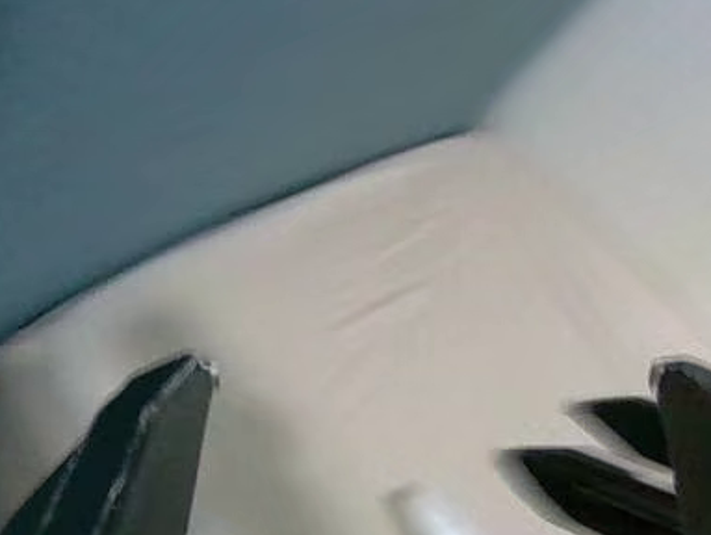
Prompt: What depth does the camera see the surface at (570,277) at? Use centimetres. Roughly is fine.
Response: 91 cm

Prompt: Work out how far the surface at (387,242) is from the camera's viewpoint. Use centimetres. Roughly is fine.
Response: 79 cm

Prompt: depth check: the surface at (385,195) vs the surface at (177,411), which is farther
Response: the surface at (385,195)

Prompt: From where the camera sits, does the surface at (500,197) lie nearer than the surface at (349,337)?
Response: no

